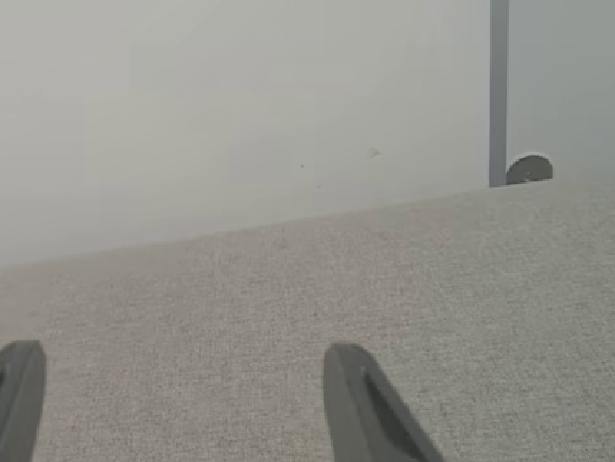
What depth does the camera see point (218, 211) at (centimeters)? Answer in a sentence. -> The picture puts point (218, 211) at a depth of 66.7 cm.
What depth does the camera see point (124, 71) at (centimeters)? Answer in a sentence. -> The picture puts point (124, 71) at a depth of 59.7 cm.
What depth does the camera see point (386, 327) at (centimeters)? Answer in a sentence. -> The picture puts point (386, 327) at a depth of 34.7 cm.
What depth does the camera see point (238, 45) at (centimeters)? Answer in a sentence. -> The picture puts point (238, 45) at a depth of 60.0 cm.
